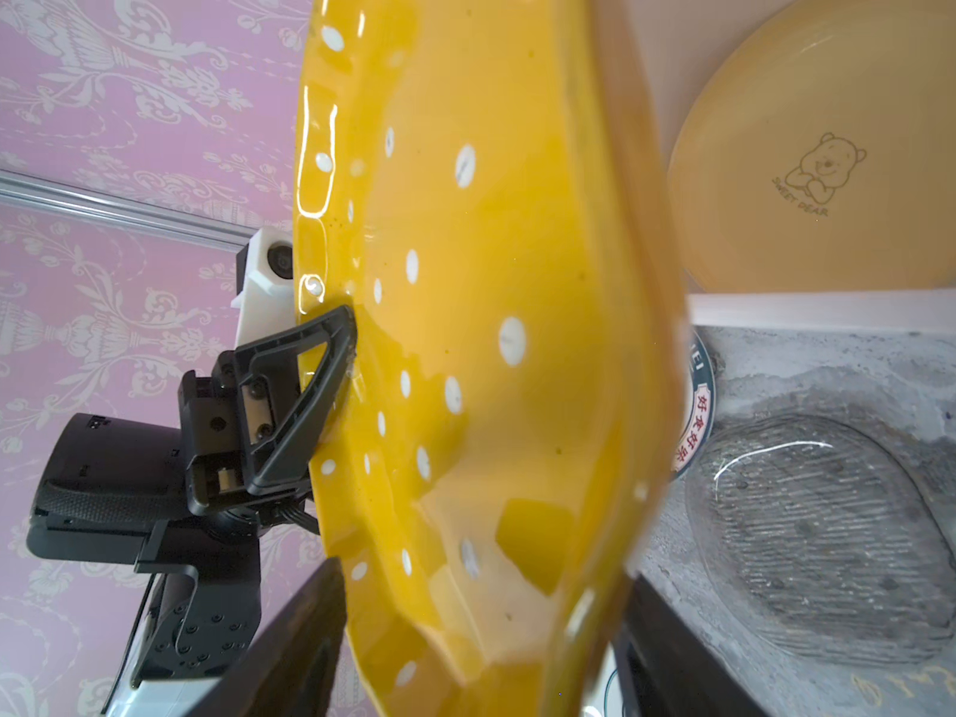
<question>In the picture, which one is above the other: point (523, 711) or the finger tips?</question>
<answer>the finger tips</answer>
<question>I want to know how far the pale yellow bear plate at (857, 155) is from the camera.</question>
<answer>roughly 0.259 meters</answer>
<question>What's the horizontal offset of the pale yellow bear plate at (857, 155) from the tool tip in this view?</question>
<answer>right: 0.249 meters</answer>
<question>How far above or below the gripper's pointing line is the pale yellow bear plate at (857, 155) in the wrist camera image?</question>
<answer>up: 0.078 meters</answer>
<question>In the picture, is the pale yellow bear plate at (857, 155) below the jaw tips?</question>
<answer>no</answer>
